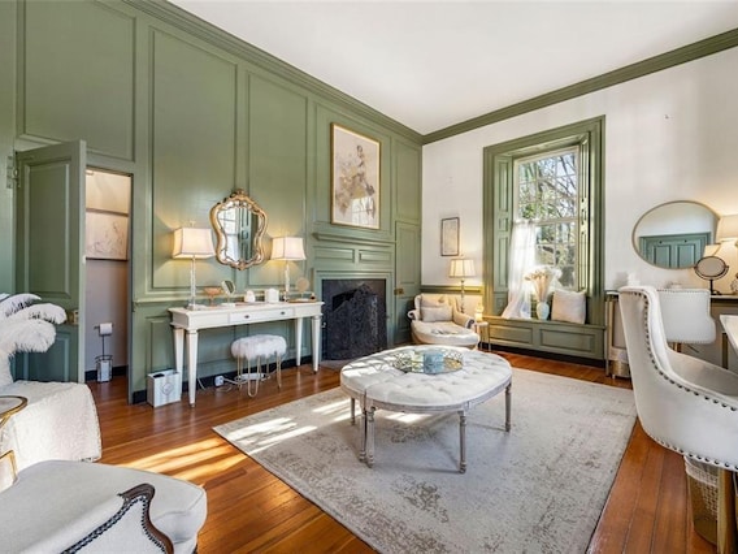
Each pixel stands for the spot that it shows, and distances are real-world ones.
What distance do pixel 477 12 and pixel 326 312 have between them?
357cm

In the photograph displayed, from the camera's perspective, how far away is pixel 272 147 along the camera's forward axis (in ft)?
13.3

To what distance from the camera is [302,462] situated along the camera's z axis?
82.8 inches

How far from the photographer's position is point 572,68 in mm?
4085

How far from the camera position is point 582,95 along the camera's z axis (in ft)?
14.6

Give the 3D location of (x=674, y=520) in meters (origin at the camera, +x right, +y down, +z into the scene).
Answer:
(1.41, 1.12, 1.59)

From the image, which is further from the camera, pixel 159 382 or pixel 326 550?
pixel 159 382

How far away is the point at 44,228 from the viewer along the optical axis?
97.3 inches

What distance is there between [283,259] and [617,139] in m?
4.21

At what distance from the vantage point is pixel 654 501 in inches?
68.4

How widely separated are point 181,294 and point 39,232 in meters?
1.14

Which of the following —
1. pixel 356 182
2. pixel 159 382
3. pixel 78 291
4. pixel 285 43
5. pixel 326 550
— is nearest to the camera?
pixel 326 550

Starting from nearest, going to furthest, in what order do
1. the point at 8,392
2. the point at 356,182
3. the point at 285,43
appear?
1. the point at 8,392
2. the point at 285,43
3. the point at 356,182

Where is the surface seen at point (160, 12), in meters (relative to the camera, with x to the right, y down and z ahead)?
(-1.87, -2.38, 3.17)

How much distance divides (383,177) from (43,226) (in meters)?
4.11

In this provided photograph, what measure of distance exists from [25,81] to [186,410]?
2.74 metres

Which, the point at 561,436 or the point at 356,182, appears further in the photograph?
the point at 356,182

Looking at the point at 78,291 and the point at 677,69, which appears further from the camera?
the point at 677,69

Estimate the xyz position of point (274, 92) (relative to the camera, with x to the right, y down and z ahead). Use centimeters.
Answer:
(-109, -214, 409)

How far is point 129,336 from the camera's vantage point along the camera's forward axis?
308cm

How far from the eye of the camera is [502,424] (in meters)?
2.60

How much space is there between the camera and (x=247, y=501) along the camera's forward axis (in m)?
1.76

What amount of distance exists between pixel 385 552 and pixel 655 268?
4187 mm
